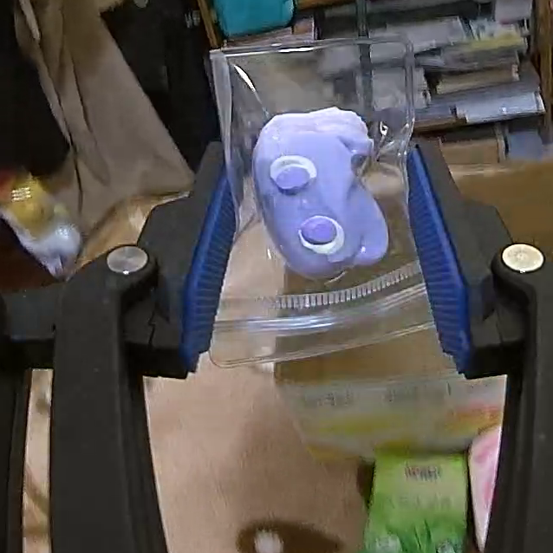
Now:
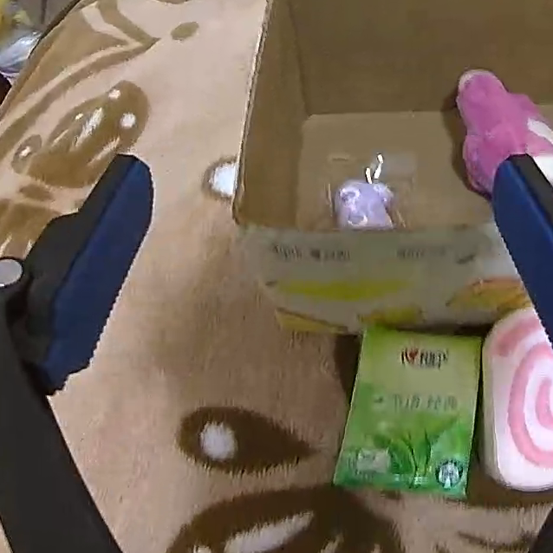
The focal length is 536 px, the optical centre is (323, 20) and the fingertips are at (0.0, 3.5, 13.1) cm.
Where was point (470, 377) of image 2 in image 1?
[459, 483]
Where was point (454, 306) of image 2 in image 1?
[442, 432]
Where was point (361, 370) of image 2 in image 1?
[375, 485]
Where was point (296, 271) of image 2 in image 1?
[320, 416]
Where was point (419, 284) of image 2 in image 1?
[413, 417]
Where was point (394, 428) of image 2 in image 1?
[402, 522]
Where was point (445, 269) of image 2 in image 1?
[424, 405]
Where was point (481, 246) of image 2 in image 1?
[455, 383]
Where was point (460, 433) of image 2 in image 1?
[454, 523]
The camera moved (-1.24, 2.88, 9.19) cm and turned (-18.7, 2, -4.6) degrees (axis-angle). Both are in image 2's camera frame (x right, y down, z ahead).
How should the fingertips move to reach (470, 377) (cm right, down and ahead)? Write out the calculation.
Match in image 1: (459, 483)
Lens distortion: too large to triangulate
Depth: about 17.7 cm
Right of the camera: about 6.0 cm
Down from the camera: about 14.6 cm
Offset = (right, down, depth) - fingertips = (6.0, 14.6, 17.7) - (0.0, 3.5, 13.1) = (6.0, 11.1, 4.6) cm
Between the fingers? no
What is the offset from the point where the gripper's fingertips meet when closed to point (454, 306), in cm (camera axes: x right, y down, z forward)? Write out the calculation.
Match in image 1: (442, 432)
Lens distortion: too large to triangulate
Depth: about 19.1 cm
Right of the camera: about 5.3 cm
Down from the camera: about 11.6 cm
Offset = (right, down, depth) - fingertips = (5.3, 11.6, 19.1) - (0.0, 3.5, 13.1) = (5.3, 8.1, 6.0) cm
Between the fingers? no
